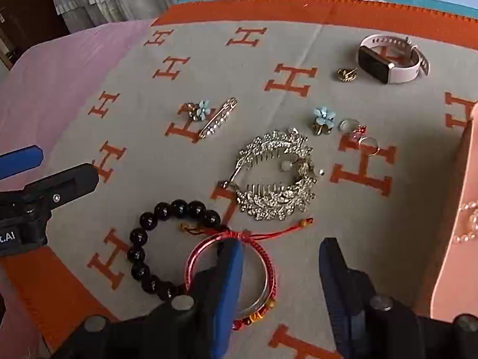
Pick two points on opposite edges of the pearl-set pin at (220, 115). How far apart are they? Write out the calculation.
True size ≈ 5.2 cm
Edge pixels: (200, 139), (236, 99)
Size in the image = √((236 - 200)² + (139 - 99)²) = 54 px
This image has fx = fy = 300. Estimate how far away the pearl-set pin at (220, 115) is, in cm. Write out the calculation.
Depth = focal length × true size / size in the image = 300 × 5.2 / 54 = 28.9 cm
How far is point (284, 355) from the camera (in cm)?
15.6
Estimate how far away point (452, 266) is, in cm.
15.9
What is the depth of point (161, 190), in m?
0.25
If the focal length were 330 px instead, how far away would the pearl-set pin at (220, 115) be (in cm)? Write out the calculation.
Depth = focal length × true size / size in the image = 330 × 5.2 / 54 = 31.8 cm
